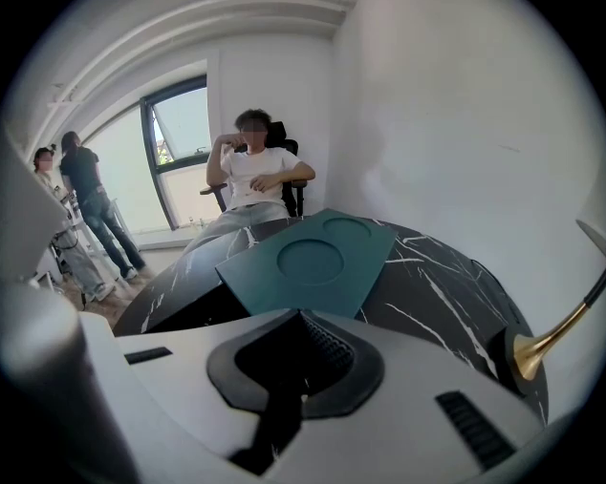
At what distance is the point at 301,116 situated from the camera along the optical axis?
0.971m

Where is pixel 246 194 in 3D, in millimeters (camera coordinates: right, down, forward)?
(-339, -285, 806)

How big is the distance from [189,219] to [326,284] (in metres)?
2.141

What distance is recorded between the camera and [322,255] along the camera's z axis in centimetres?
17.8

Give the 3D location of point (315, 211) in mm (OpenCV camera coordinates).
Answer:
(137, -326, 1510)

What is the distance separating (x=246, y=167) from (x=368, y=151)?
737mm

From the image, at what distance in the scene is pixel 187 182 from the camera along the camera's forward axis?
1370 mm

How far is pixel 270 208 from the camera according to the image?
28.87 inches

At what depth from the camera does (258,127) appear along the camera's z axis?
30.32 inches

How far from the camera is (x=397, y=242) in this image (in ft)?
1.012

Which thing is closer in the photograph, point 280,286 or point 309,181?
point 280,286

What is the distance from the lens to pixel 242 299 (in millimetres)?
124

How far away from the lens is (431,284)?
0.671 ft

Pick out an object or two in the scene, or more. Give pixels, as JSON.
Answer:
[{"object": "brass fitting", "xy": [552, 336]}, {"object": "window", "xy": [182, 123]}]

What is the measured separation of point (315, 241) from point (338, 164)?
1044mm

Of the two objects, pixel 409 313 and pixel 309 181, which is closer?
pixel 409 313

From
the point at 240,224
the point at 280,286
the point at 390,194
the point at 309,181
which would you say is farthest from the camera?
the point at 309,181

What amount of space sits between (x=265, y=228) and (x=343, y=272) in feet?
0.873
